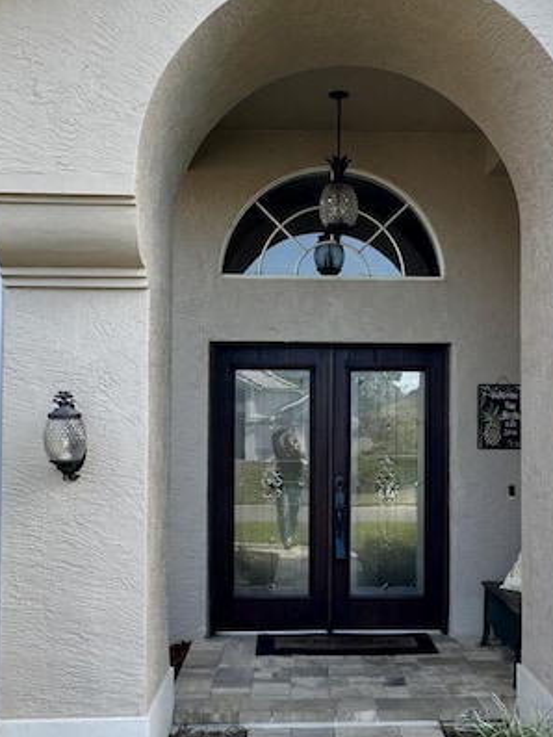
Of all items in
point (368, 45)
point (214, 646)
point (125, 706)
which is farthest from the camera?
point (214, 646)

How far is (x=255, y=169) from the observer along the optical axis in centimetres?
852

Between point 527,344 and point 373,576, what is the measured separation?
330cm

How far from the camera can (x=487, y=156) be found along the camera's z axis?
27.3ft

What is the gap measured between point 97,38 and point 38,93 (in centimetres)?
48

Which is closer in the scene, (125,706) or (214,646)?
(125,706)

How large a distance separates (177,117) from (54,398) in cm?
199

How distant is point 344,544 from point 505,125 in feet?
14.0

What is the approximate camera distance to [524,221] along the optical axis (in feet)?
20.8

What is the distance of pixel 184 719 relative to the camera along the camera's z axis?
6.15 metres

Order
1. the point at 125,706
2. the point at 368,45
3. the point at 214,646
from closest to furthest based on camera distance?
the point at 125,706
the point at 368,45
the point at 214,646

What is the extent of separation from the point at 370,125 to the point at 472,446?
3.26 meters

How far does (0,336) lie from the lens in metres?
5.50

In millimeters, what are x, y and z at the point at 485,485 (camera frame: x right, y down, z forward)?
(2065, 1157, 8275)

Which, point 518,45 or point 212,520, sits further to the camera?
point 212,520

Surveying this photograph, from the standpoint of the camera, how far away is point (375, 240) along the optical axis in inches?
337

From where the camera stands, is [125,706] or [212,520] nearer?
[125,706]

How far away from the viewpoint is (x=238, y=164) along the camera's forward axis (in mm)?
8532

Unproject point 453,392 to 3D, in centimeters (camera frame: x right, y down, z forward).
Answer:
(176, 24, 834)

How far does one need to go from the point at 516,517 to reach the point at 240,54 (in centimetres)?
500

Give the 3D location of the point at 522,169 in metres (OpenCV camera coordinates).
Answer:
(1.80, -1.44, 6.20)

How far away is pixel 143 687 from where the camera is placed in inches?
204

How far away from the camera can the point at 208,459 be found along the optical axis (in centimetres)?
842
